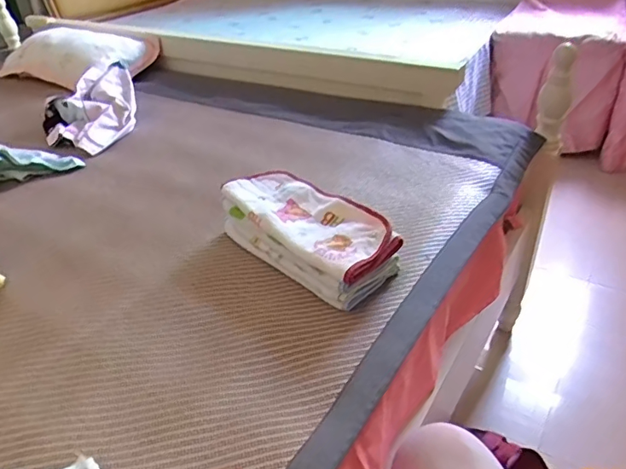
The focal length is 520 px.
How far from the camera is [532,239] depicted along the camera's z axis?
1085mm

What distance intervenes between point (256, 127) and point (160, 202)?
0.284 metres

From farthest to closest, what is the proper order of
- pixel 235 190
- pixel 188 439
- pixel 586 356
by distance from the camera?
pixel 586 356 → pixel 235 190 → pixel 188 439

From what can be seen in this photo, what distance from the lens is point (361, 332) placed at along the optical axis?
1.949 feet

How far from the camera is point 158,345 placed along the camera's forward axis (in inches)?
23.91

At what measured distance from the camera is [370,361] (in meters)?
0.549

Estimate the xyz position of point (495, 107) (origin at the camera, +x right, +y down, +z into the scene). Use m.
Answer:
(0.671, -0.468, 1.895)

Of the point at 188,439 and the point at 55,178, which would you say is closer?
the point at 188,439

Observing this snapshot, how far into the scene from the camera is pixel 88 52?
4.266 feet

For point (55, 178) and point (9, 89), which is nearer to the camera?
point (55, 178)

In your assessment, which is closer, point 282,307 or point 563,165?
point 282,307

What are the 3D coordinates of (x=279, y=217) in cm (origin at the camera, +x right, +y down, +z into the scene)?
(-4.4, -2.2, 67.9)

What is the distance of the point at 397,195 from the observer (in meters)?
0.843

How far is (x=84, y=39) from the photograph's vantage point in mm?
1335

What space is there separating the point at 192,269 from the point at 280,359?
211mm

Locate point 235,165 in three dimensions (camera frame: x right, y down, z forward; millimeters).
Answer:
(-141, -127, 946)

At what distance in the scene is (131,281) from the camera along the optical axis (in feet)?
2.285

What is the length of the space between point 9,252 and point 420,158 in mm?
679

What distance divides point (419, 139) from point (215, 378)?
614 mm

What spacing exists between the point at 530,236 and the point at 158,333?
31.13 inches

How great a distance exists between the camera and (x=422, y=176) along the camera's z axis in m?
0.888

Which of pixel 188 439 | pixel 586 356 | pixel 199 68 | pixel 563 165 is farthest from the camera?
pixel 563 165

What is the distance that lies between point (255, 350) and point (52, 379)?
8.84 inches
